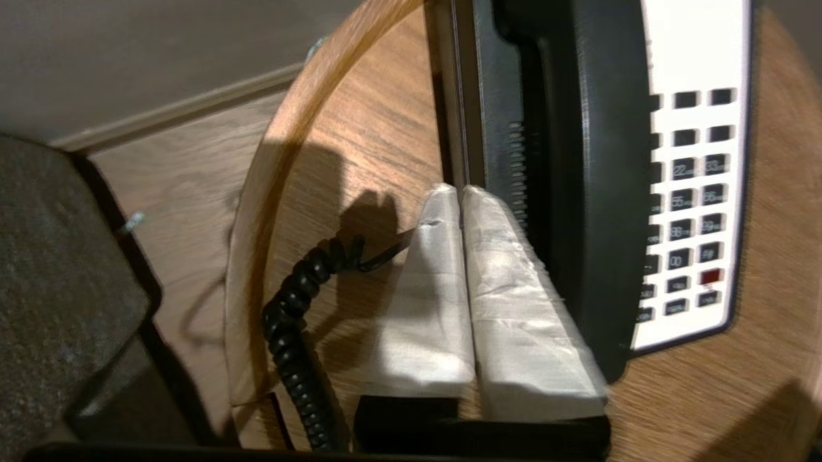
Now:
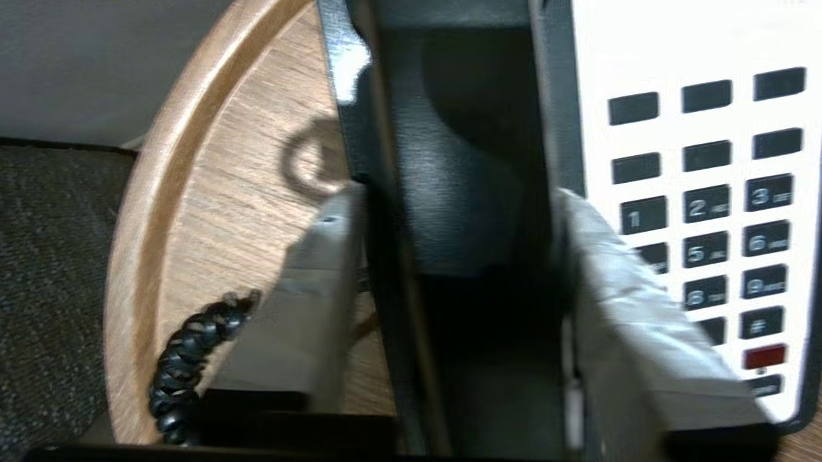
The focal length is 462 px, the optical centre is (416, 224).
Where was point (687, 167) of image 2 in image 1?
[674, 144]
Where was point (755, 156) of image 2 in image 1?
[709, 140]
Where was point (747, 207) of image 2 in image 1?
[705, 172]
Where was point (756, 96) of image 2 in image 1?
[711, 103]
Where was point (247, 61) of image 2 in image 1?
[364, 50]
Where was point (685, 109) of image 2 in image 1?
[675, 106]
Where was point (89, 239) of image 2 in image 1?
[42, 232]
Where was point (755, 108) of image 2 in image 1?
[710, 110]
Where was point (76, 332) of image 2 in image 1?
[41, 324]
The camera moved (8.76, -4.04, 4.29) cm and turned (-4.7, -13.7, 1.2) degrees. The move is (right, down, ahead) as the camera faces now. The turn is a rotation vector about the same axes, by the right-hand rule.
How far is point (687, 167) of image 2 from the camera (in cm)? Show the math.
Match in image 1: (674, 144)
Lens distortion: small
Without the rotation = (674, 144) rotated by (4.7, 13.7, -1.2) degrees = (850, 77)
Disparity in x = 850 - 687 = 163 px
Pixels from centre = 850 - 416 = 434 px
Depth = (focal length * move right - pixels from centre * move ahead) / disparity = (462 * 8.76 - 434 * 4.29) / 163 = (4047.12 - 1861.86) / 163 = 2185.26 / 163 = 13.4 cm
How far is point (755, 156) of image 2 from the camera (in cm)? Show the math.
Match in image 1: (709, 140)
Lens distortion: small
Without the rotation = (709, 140) rotated by (4.7, 13.7, -1.2) degrees = (903, 68)
Disparity in x = 903 - 755 = 148 px
Pixels from centre = 903 - 416 = 487 px
Depth = (focal length * move right - pixels from centre * move ahead) / disparity = (462 * 8.76 - 487 * 4.29) / 148 = (4047.12 - 2089.23) / 148 = 1957.89 / 148 = 13.2 cm
